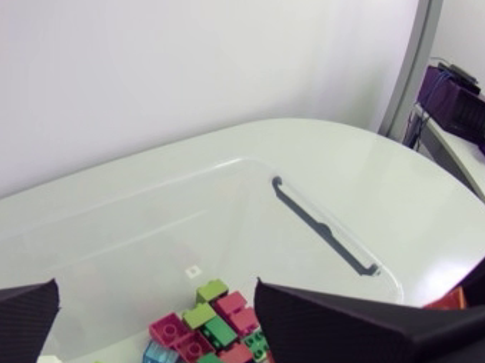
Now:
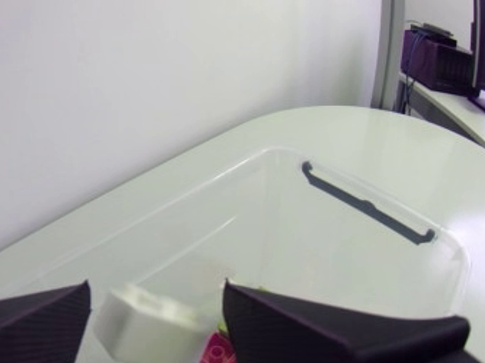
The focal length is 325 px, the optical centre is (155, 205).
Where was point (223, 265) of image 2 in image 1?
[190, 250]
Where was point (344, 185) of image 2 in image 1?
[306, 205]
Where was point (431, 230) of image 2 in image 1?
[374, 265]
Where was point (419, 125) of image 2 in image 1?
[423, 162]
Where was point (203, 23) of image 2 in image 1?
[227, 21]
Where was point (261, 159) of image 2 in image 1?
[237, 166]
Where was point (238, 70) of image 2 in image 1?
[253, 71]
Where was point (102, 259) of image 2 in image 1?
[77, 226]
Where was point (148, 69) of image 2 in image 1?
[164, 56]
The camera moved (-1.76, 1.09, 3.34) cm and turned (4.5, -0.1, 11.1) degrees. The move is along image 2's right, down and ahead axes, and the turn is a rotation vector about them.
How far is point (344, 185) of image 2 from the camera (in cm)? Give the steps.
Same point in image 1: (306, 205)
Lens distortion: too large to triangulate
Depth by eye ≈ 22.0 cm
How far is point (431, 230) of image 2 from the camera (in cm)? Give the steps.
Same point in image 1: (374, 265)
Lens distortion: too large to triangulate
Depth by eye ≈ 16.2 cm
